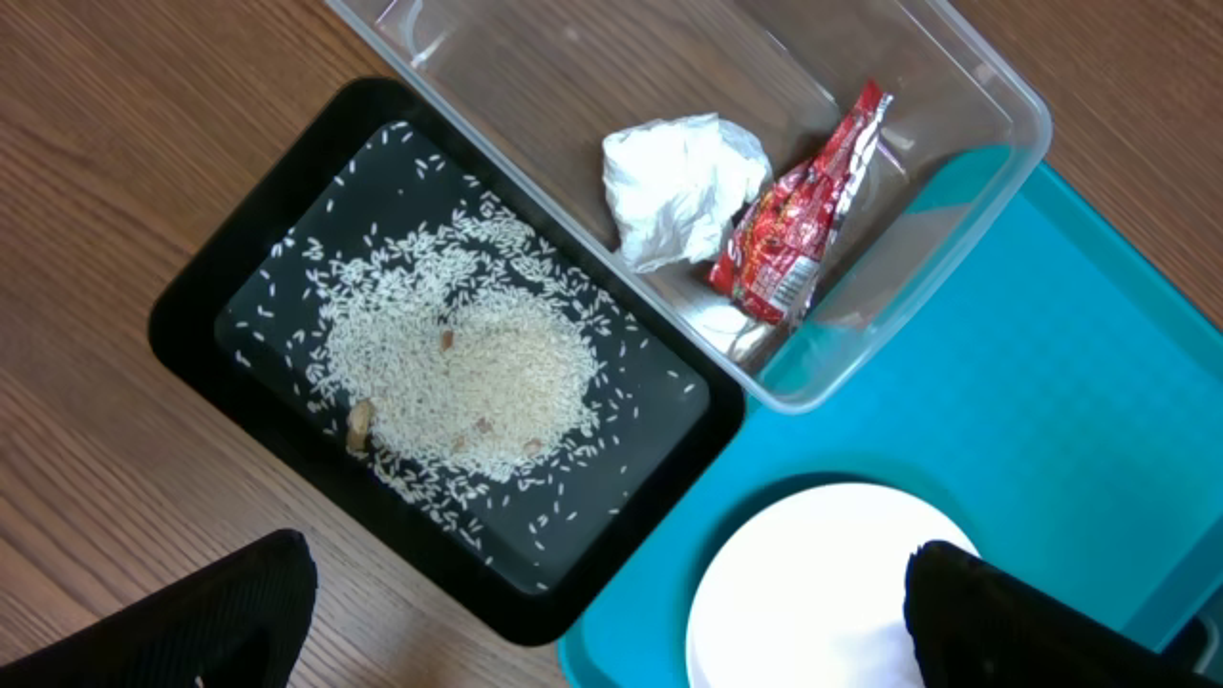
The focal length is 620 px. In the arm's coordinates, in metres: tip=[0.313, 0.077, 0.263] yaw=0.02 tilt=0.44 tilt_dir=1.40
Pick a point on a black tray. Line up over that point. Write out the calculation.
Black tray: pixel (528, 593)
Where the gripper would land: (571, 393)
Gap right in the image ≈ -0.024 m
Gap up in the image ≈ -0.120 m
Image right, in the arm's axes = (cos(yaw), sin(yaw)) = (cos(0.02), sin(0.02)) = (1.000, 0.020)
Image up, in the arm's axes = (-sin(yaw), cos(yaw)) = (-0.020, 1.000)
Move = gap right × image right + gap up × image up = -0.024 × (1.000, 0.020) + (-0.120) × (-0.020, 1.000) = (-0.022, -0.120) m
Target = tip + move = (0.313, 0.077) + (-0.022, -0.120) = (0.291, -0.043) m
Length of the move = √((-0.022)² + (-0.120)²) = 0.122 m
Lined up before moving (within 0.02 m)? 0.122 ≥ 0.02, so no
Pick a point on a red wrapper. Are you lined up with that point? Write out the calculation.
Red wrapper: pixel (767, 268)
Where the gripper would land: (571, 393)
Gap right in the image ≈ 0.105 m
Gap up in the image ≈ 0.071 m
Image right, in the arm's axes = (cos(yaw), sin(yaw)) = (cos(0.02), sin(0.02)) = (1.000, 0.020)
Image up, in the arm's axes = (-sin(yaw), cos(yaw)) = (-0.020, 1.000)
Move = gap right × image right + gap up × image up = 0.105 × (1.000, 0.020) + 0.071 × (-0.020, 1.000) = (0.104, 0.073) m
Target = tip + move = (0.313, 0.077) + (0.104, 0.073) = (0.417, 0.150) m
Length of the move = √(0.104² + 0.073²) = 0.127 m
Lined up (within 0.02 m)? 0.127 ≥ 0.02, so no
